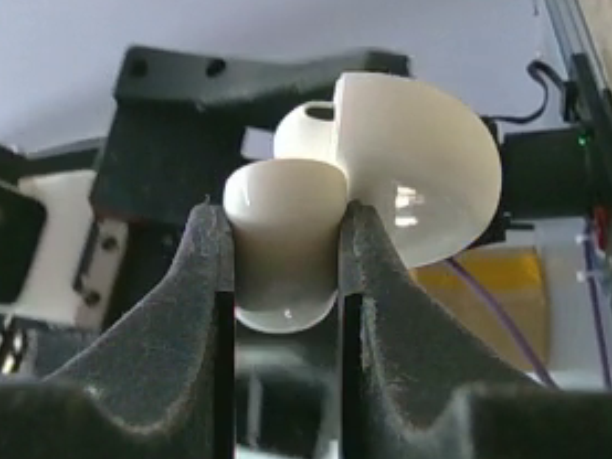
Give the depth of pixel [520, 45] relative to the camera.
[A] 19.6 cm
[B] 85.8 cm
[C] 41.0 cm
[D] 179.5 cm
B
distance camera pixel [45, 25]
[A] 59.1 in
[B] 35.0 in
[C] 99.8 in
B
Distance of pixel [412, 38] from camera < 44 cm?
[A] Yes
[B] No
B
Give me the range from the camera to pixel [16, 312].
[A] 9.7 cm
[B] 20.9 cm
A
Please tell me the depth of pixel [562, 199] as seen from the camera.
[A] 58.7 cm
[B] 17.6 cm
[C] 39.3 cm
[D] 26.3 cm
A
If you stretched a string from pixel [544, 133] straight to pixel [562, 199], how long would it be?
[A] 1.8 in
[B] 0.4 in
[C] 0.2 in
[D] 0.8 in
A
